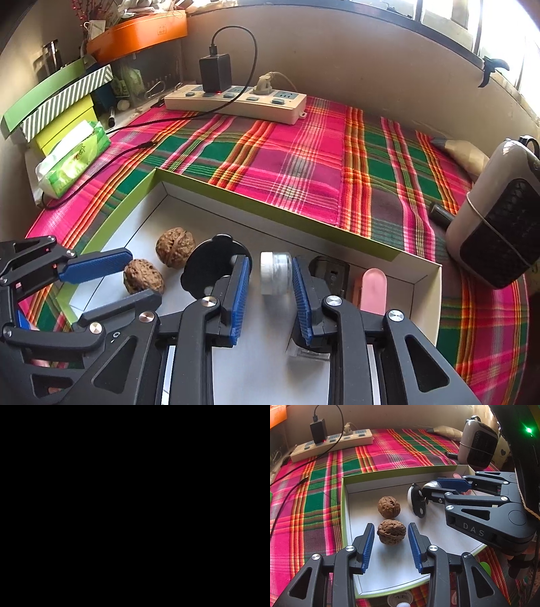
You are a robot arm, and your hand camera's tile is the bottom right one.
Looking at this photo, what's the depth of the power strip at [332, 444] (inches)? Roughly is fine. 10 inches.
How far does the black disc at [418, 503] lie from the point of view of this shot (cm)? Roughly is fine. 14 centimeters.
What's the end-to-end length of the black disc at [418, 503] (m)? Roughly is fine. 0.04 meters.
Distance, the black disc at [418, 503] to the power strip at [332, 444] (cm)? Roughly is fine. 26 centimeters.
